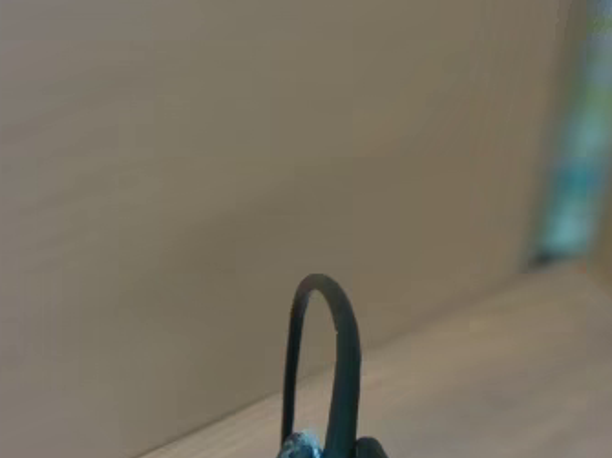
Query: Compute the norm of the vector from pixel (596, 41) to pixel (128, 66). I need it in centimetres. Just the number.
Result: 40.1
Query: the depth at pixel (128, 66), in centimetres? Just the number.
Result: 36.5
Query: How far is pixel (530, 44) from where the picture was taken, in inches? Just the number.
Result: 19.1
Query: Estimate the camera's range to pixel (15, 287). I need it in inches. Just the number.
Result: 16.6
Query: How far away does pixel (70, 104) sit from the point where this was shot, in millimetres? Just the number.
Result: 365
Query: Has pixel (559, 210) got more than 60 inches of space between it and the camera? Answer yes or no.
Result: No.
